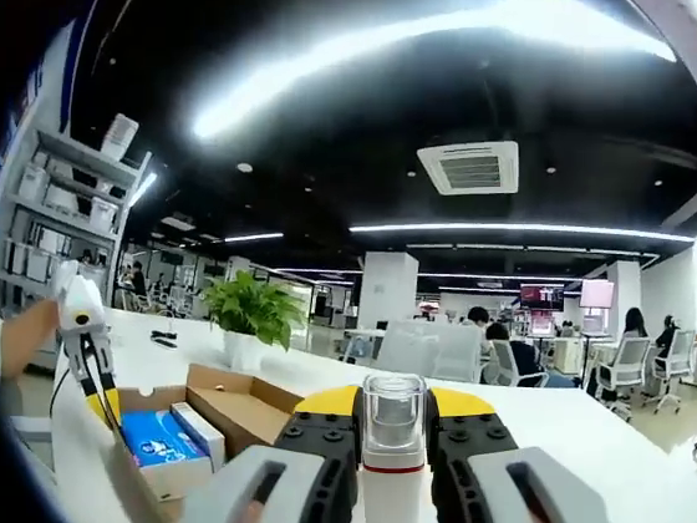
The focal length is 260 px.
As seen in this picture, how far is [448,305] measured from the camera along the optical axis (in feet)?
15.216

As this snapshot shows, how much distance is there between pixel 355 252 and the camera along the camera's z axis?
535.7cm

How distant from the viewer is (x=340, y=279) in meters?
5.351

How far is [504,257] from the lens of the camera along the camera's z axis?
4.446 metres

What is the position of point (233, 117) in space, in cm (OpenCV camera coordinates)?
(-128.6, -152.8, 231.9)

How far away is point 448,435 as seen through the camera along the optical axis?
0.210 feet

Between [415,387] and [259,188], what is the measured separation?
4.182 metres

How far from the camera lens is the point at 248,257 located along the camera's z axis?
5.495 m

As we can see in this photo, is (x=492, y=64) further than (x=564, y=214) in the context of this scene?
No

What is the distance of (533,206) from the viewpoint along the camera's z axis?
279.2 centimetres

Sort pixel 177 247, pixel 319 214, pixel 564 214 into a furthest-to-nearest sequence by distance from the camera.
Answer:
pixel 177 247
pixel 319 214
pixel 564 214

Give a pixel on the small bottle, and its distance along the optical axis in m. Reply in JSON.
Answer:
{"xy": [392, 478], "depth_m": 0.087}

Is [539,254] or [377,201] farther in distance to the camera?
[539,254]

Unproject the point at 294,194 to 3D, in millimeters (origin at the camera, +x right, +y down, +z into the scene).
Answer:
(-849, -1020, 3905)

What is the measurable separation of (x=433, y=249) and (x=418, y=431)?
5.142 meters

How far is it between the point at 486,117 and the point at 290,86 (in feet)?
5.671

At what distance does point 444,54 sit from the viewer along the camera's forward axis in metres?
1.352

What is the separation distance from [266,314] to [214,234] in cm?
540.5
